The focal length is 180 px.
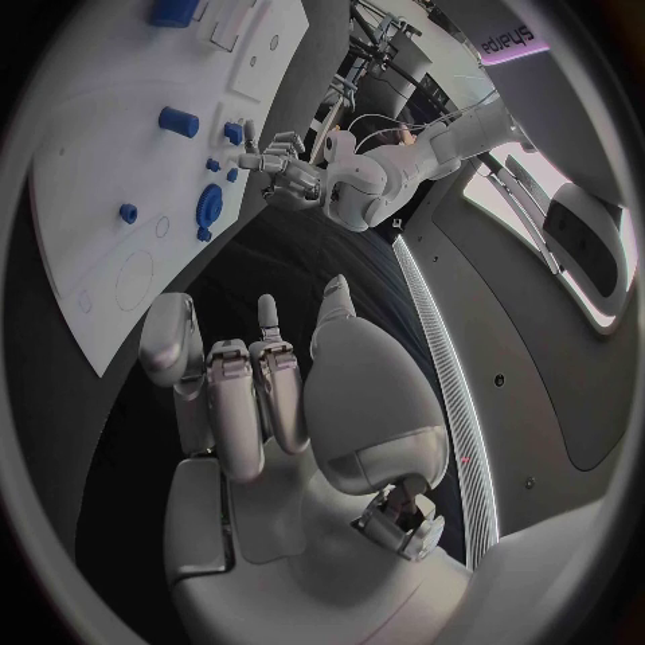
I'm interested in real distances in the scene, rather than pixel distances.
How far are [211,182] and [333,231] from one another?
1557 mm

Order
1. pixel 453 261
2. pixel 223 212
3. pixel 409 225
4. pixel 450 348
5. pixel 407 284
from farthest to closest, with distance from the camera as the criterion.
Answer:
pixel 409 225, pixel 407 284, pixel 453 261, pixel 450 348, pixel 223 212

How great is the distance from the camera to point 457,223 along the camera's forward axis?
64.25 inches

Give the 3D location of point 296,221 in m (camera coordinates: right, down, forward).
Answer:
(-0.163, -0.632, 1.319)

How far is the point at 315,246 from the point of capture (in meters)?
1.249

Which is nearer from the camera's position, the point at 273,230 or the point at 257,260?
the point at 257,260

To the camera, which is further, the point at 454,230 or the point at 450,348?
the point at 454,230

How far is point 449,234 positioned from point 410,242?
2.690ft

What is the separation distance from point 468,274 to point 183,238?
1.991m

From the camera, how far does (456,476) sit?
2.346ft

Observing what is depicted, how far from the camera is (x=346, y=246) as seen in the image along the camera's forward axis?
5.261 ft

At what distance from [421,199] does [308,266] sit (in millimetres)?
2831

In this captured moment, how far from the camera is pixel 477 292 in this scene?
1.188 m

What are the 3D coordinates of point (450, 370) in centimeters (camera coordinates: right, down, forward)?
(103.8, 29.8, 116.5)

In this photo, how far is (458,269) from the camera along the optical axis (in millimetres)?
1466

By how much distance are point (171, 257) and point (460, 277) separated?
2.037 metres

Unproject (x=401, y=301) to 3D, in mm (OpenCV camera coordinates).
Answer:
(817, -163, 1653)

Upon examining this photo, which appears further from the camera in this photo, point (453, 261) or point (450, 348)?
point (453, 261)

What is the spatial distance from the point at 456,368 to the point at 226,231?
1585mm

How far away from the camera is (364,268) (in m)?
1.561

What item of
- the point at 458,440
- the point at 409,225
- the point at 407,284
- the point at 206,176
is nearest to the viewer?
the point at 206,176

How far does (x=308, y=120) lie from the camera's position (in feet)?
1.658

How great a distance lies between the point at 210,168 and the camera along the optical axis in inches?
7.64
